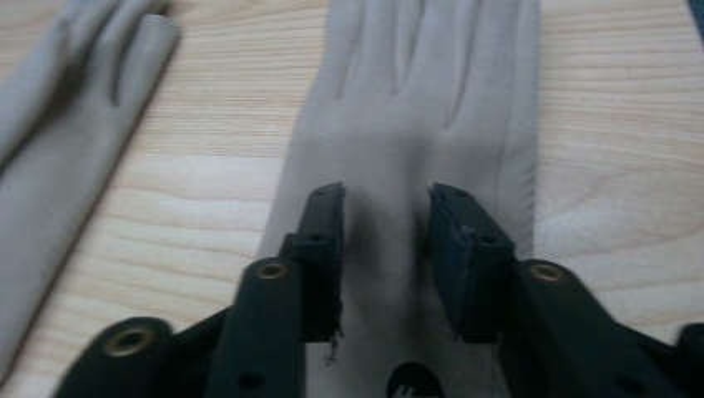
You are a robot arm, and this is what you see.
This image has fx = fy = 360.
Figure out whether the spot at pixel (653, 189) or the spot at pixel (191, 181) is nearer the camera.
The spot at pixel (653, 189)
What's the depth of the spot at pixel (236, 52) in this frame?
Approximately 17.1 centimetres
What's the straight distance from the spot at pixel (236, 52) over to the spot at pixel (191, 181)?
Approximately 7.0 centimetres
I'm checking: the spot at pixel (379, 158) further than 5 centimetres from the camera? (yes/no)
Yes
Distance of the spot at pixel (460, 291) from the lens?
Approximately 7.5 centimetres
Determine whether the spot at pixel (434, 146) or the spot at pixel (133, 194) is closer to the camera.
The spot at pixel (434, 146)
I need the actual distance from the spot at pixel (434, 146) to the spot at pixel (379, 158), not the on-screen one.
Approximately 2.0 centimetres
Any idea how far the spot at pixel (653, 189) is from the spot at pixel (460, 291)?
Approximately 8.4 centimetres
